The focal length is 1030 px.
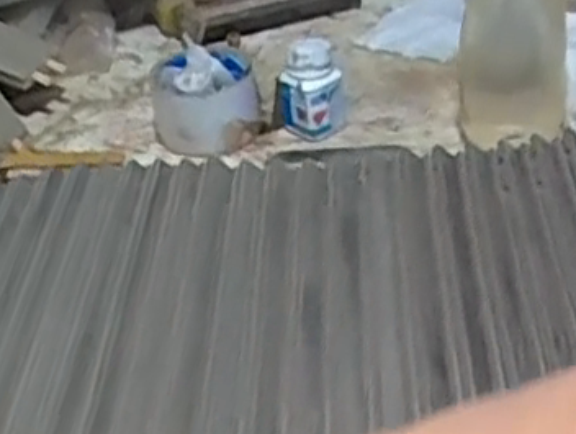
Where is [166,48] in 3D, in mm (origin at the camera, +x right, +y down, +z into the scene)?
(-120, -165, 1011)

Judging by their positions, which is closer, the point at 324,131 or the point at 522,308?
the point at 522,308

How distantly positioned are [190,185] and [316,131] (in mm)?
188

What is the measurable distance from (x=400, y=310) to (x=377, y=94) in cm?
35.1

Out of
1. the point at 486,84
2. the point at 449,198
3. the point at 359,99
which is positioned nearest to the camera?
the point at 449,198

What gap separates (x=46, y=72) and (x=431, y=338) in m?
0.504

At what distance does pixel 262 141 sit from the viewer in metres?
0.845

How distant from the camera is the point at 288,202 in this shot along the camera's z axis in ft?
2.139

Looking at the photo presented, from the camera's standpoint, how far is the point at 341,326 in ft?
1.816

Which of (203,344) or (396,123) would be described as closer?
(203,344)

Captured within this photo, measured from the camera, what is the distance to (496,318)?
1.791 feet

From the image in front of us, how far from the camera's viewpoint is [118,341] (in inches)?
21.57

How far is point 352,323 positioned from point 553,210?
14.5cm

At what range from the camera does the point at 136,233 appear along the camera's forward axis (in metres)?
0.613

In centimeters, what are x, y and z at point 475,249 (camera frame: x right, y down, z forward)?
(10.7, 1.9, 58.7)

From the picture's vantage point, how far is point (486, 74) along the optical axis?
2.526ft

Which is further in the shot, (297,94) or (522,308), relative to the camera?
(297,94)

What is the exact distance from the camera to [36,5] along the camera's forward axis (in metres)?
0.963

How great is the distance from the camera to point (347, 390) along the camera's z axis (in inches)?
20.75

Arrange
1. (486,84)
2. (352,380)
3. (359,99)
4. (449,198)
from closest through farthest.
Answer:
(352,380) < (449,198) < (486,84) < (359,99)

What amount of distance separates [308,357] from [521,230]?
14.7 cm

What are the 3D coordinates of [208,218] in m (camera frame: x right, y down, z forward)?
(-0.049, 0.001, 0.640)

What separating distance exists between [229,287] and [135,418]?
4.41 inches
